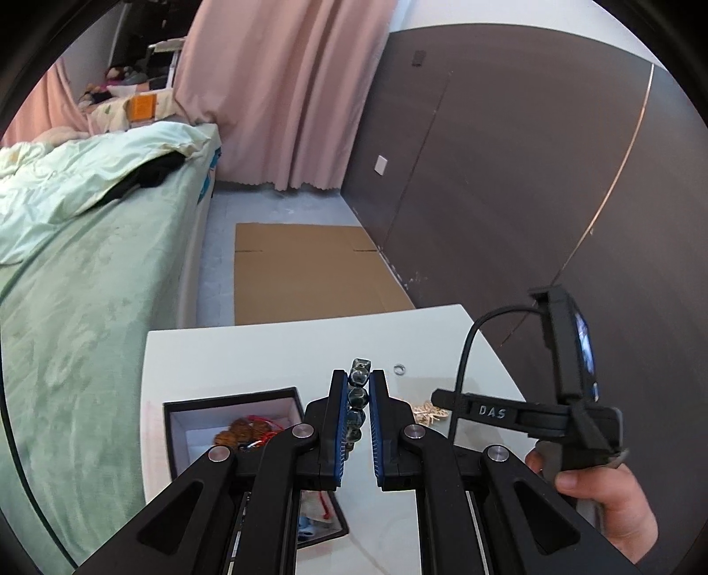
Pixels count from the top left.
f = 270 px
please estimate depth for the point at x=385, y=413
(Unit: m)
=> 0.099 m.
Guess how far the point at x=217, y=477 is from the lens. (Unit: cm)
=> Roughly 5.7 cm from the viewpoint.
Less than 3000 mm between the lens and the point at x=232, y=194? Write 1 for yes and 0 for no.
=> 1
